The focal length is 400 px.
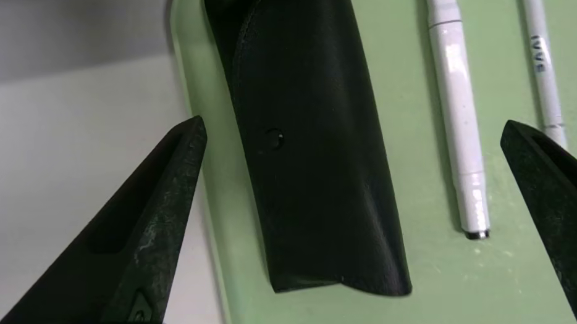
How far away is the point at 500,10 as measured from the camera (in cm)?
20.7

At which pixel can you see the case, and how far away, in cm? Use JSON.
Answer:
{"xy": [305, 122], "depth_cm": 18.0}

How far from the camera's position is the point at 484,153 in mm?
214

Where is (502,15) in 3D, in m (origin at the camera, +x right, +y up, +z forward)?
(0.119, 0.082, 0.207)

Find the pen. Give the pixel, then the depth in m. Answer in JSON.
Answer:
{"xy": [539, 49], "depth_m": 0.204}

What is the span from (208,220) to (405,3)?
16.0cm

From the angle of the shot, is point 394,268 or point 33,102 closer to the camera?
point 394,268

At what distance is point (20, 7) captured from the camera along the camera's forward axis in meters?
0.221

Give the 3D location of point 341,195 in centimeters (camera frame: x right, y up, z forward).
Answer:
(2.4, -1.5, 17.9)

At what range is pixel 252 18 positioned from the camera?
0.183 meters

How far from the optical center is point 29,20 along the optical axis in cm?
22.1

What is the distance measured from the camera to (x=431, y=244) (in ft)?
0.719

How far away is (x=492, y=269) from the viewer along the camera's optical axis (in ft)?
0.719

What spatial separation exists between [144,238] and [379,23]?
17.6cm

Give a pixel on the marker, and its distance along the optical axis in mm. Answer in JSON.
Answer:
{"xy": [453, 91], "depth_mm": 201}

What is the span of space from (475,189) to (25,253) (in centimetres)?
24.6

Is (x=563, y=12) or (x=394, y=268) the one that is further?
(x=563, y=12)

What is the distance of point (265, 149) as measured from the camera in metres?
0.185

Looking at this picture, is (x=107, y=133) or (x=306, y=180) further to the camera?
(x=107, y=133)

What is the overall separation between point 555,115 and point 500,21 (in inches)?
2.35
